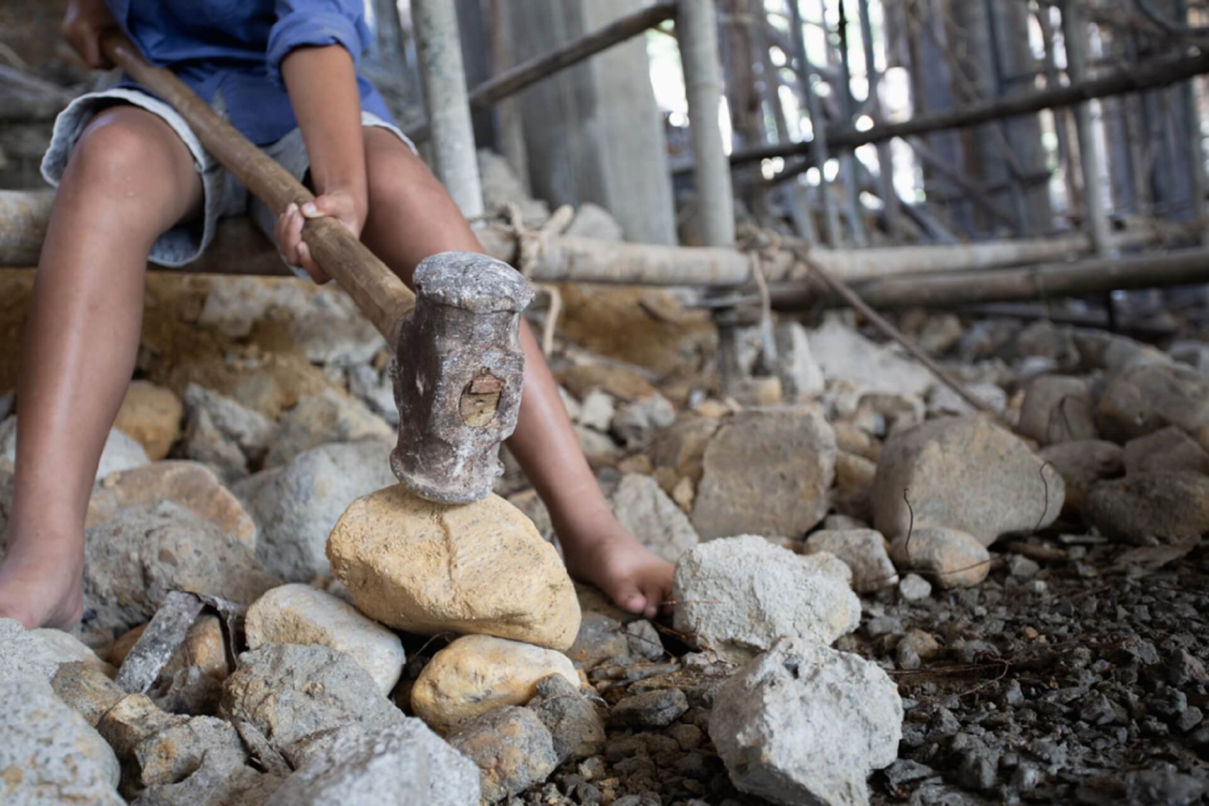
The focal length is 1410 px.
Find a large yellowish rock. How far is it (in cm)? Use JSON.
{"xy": [453, 569], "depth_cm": 110.1}
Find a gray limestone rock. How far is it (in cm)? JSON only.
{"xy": [164, 563], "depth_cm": 123.8}
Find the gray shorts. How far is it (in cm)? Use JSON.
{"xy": [206, 164], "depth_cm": 142.4}
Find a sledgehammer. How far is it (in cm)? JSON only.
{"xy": [421, 325], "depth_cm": 103.9}
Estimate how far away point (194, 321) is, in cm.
190.9
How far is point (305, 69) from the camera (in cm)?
134.5
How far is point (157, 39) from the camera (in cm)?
149.5
